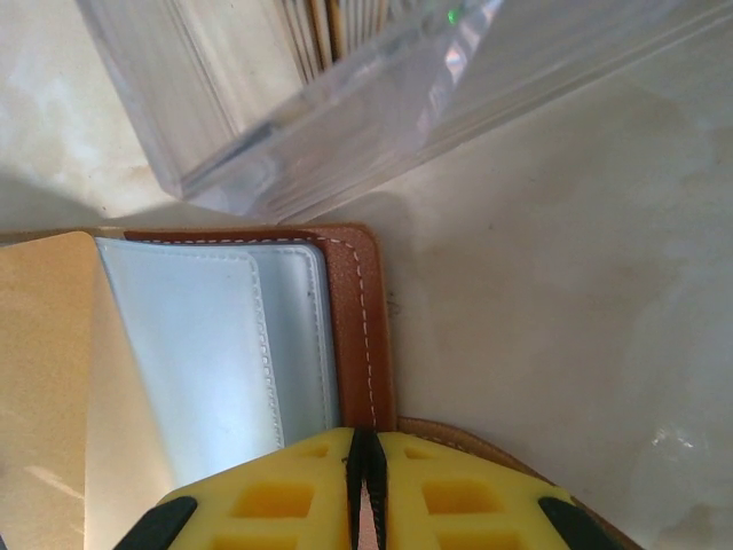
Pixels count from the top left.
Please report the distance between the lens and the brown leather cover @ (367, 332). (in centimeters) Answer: ~8.4 centimeters
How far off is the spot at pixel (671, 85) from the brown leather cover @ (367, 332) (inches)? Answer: ~2.5 inches
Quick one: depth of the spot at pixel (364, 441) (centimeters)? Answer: ~8.8 centimeters
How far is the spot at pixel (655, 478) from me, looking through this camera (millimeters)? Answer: ~80 millimeters
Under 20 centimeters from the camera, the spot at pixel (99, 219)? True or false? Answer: true
